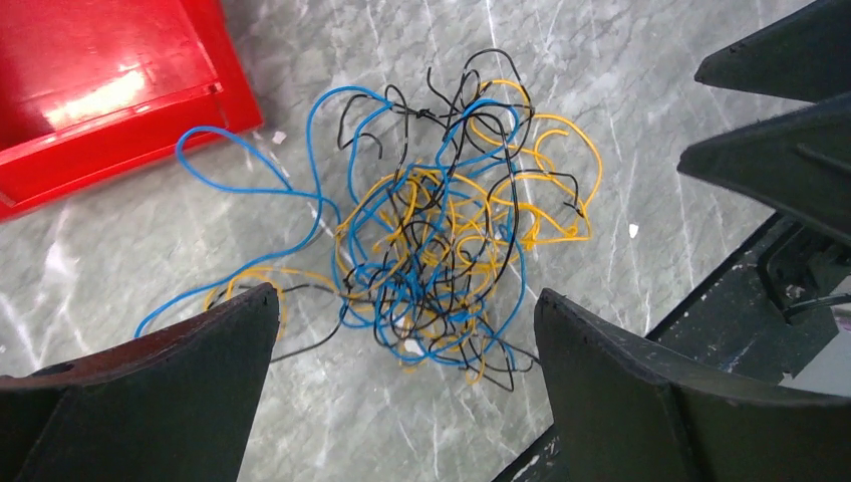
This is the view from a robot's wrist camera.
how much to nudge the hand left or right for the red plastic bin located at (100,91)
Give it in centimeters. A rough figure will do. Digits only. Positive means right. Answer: -15
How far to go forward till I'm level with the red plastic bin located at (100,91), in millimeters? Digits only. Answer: 104
